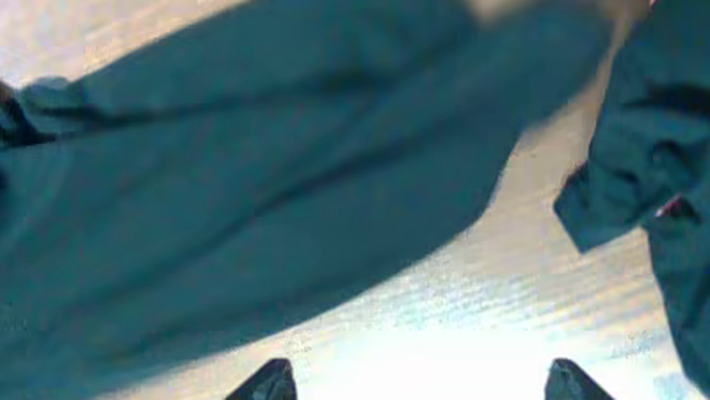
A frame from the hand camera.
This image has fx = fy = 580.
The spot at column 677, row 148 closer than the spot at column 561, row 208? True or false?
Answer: true
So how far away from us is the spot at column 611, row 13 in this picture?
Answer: Roughly 0.295 meters from the viewpoint.
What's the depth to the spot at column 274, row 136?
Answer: The depth is 0.350 meters.
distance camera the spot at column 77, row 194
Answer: The camera is 0.402 meters from the spot at column 77, row 194.
